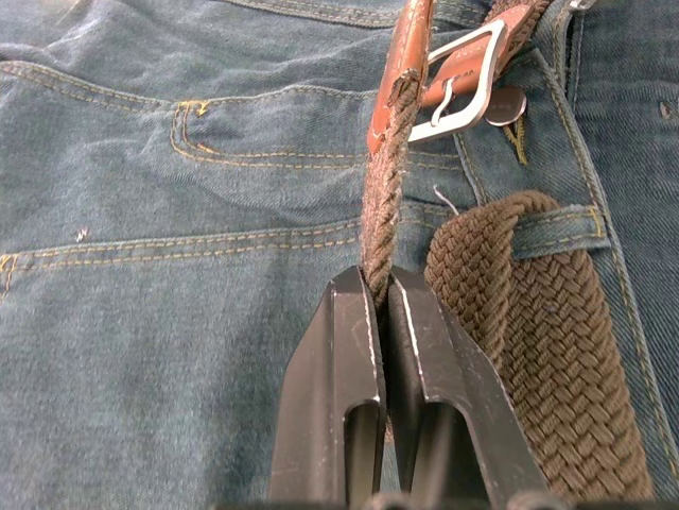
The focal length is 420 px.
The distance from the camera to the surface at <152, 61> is 23 cm.
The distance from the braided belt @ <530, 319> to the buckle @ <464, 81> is 8 cm.
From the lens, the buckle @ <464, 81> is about 15 cm away.
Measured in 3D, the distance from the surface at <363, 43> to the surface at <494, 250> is 13 cm.
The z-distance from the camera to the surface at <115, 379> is 15 cm.
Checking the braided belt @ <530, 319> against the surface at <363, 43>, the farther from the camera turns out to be the surface at <363, 43>.
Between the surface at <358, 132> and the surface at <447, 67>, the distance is 4 cm.
